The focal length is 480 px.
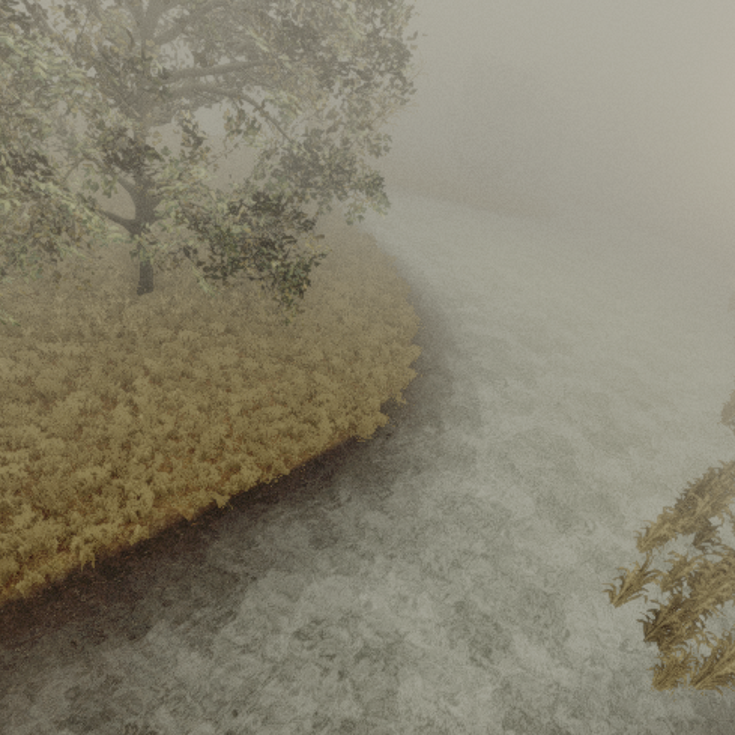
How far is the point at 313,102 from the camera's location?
41.4 feet

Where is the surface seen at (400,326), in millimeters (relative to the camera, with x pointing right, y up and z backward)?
(1449, 1693, -20785)

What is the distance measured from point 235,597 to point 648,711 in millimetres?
8512

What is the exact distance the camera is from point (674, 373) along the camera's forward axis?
25185 millimetres

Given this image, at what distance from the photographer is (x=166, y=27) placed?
57.7ft

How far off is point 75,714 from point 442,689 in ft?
19.8

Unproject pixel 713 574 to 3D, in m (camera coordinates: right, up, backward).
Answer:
(8.90, -5.35, -11.96)

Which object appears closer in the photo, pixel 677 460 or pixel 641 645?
pixel 641 645

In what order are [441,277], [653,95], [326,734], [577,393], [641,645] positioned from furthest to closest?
[653,95]
[441,277]
[577,393]
[641,645]
[326,734]

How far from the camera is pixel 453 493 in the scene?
42.9ft

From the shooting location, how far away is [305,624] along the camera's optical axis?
355 inches

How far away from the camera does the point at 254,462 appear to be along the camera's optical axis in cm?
1187

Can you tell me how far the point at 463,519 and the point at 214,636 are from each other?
6.63 metres

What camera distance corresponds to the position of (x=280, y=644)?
8.61 metres

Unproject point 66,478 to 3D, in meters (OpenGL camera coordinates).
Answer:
(-6.22, -2.33, -9.99)

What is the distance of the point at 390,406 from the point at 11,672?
10966 millimetres

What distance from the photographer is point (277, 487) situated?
1157 centimetres

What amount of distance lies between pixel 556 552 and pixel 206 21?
1618 cm

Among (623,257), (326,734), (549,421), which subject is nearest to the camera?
(326,734)

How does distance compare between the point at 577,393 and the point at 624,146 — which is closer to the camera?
the point at 577,393

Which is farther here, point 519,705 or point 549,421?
point 549,421
